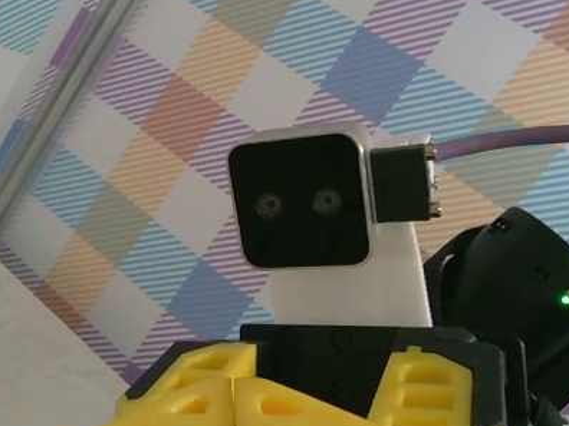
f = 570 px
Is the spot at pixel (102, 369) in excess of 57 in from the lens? no
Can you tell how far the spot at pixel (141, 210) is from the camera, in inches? 30.0 in
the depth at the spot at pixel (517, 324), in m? 0.225 m
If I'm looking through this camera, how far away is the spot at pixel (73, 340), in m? 0.688 m
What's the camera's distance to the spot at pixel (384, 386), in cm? 12.8 cm
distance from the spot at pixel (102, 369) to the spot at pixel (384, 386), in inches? 24.4 in
